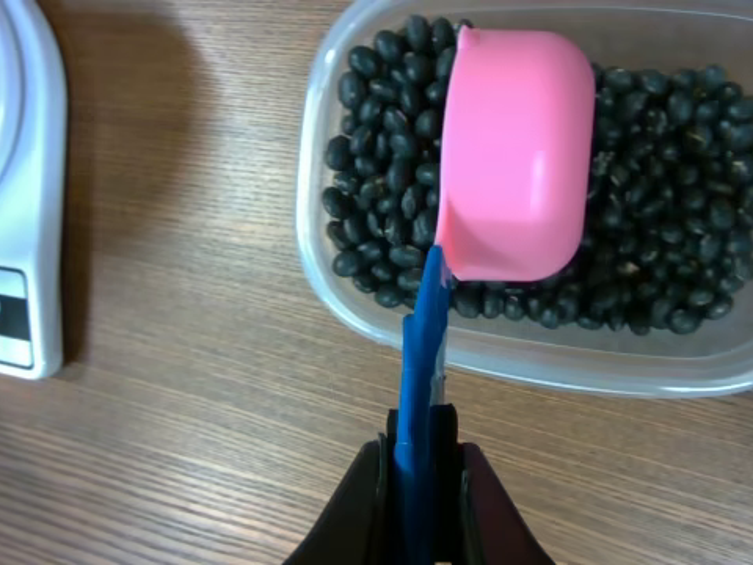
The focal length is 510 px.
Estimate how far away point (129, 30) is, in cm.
26.2
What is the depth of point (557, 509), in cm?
22.3
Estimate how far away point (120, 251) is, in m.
0.273
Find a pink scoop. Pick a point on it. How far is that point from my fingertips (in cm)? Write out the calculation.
Where the fingertips would meet: pixel (423, 468), depth ≈ 9.5 cm
Pink scoop: pixel (518, 116), depth ≈ 12.6 cm
Forward = object depth - fingertip depth = 12.6 - 9.5 = 3.1 cm
Right of the fingertips ≈ 2.4 cm
Down from the fingertips ≈ -7.6 cm
Straight-line distance = sqrt(forward^2 + right^2 + down^2) = sqrt(3.1^2 + 2.4^2 + (-7.6)^2) = 8.6 cm
